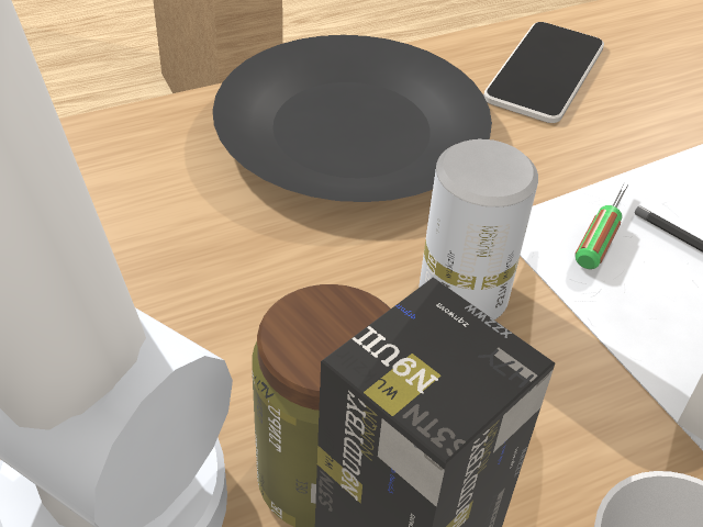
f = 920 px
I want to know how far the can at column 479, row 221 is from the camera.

58.0 centimetres.

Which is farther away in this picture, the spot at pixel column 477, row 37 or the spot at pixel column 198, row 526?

The spot at pixel column 477, row 37.

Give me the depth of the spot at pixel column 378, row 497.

39.1 centimetres.

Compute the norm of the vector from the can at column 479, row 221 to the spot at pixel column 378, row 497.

23.8 centimetres.

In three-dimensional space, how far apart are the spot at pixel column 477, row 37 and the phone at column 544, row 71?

8.9 centimetres.

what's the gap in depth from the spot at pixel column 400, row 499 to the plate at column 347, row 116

44.2 centimetres.

